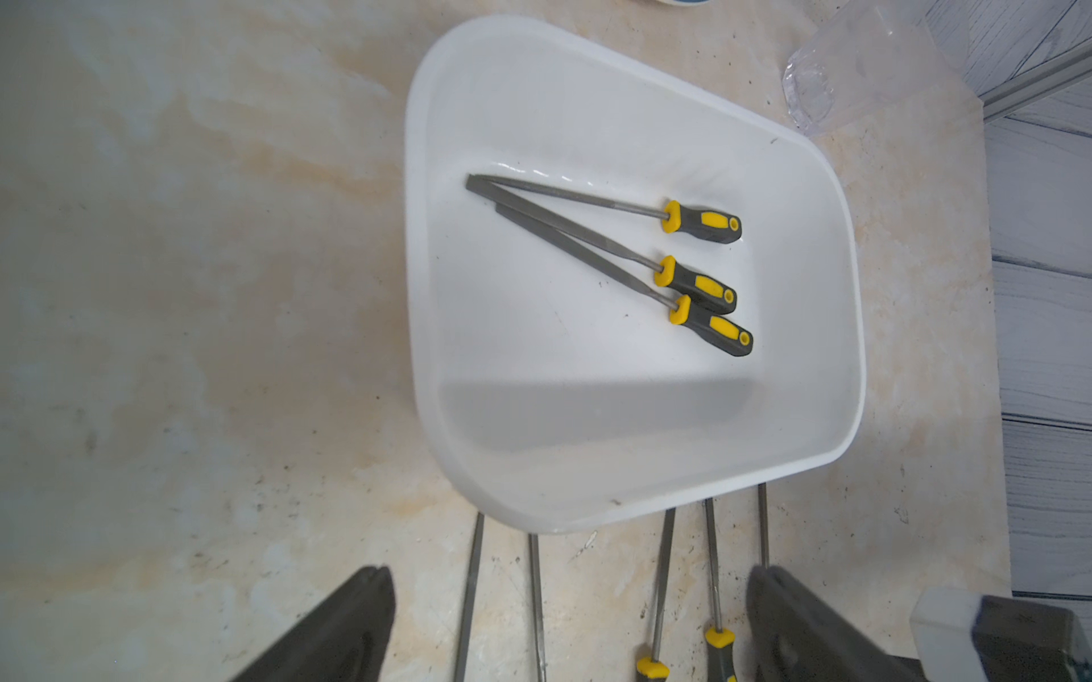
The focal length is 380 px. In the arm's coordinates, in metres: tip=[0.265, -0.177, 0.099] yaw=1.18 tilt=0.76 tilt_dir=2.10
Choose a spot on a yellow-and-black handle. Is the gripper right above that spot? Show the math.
Yellow-and-black handle: at (714, 225)
Where the gripper would land: (512, 537)
Error right in the picture ≈ 0.146 m
Error up in the picture ≈ 0.137 m
Picture right, in the arm's axes = (cos(yaw), sin(yaw)) = (cos(1.18), sin(1.18)) = (0.381, 0.925)
Picture up, in the arm's axes = (-sin(yaw), cos(yaw)) = (-0.925, 0.381)
Move = error right × picture right + error up × picture up = 0.146 × (0.381, 0.925) + 0.137 × (-0.925, 0.381) = (-0.071, 0.187) m
Target = tip + move = (0.265, -0.177) + (-0.071, 0.187) = (0.194, 0.010) m
Length of the move = √((-0.071)² + 0.187²) = 0.200 m
Lined up (within 0.02 m)? 0.200 ≥ 0.02, so no
